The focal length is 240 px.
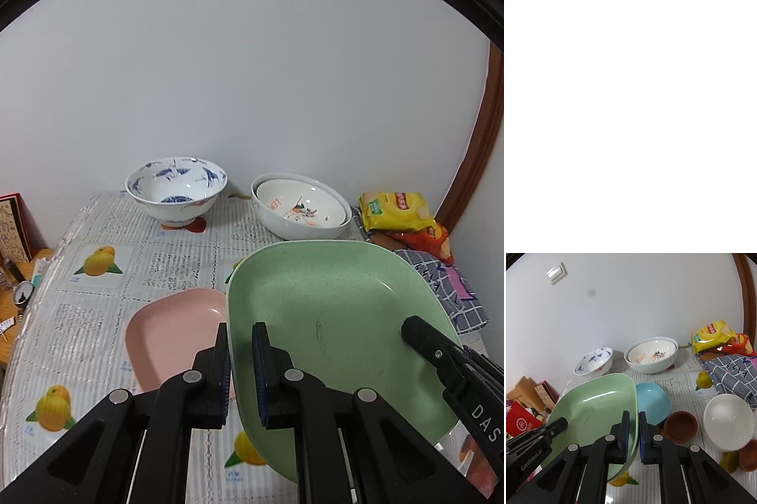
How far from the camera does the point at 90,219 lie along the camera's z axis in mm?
394

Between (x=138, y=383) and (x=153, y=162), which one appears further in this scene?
(x=153, y=162)

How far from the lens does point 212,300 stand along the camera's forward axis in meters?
0.300

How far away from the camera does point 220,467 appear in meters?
0.166

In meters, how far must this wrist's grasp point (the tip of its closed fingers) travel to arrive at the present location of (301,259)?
0.068

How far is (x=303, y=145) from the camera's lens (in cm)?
47.1

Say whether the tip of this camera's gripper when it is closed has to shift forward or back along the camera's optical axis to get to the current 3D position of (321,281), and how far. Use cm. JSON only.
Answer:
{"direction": "forward", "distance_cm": 3.7}

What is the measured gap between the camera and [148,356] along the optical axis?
24.0 centimetres

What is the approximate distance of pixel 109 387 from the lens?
0.664 feet

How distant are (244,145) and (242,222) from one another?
165 mm

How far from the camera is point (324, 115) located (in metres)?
0.424

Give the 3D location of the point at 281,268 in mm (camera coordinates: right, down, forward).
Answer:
(20, 11, 163)

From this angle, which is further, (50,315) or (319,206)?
(319,206)

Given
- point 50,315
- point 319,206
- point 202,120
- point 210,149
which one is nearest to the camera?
point 50,315

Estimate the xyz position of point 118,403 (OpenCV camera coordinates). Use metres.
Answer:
(-0.042, 0.047, 0.055)

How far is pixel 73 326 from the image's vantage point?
24.2 cm

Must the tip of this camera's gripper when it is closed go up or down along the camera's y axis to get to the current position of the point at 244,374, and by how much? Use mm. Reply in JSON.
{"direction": "down", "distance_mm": 19}

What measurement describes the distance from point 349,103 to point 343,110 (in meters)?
0.023

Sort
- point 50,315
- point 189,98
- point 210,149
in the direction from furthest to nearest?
point 210,149 > point 189,98 > point 50,315

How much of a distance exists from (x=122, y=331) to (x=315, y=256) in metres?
0.246

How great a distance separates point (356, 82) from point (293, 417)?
1.802 ft

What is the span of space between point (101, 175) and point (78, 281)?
11.26 inches

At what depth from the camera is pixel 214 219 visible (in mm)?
449

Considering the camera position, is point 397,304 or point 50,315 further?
point 50,315

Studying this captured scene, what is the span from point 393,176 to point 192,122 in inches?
19.72

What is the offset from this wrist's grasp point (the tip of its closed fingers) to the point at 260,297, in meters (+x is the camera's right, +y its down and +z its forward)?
(0.012, -0.015, 0.026)

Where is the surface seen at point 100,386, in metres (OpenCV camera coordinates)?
(-0.173, 0.151, 0.200)
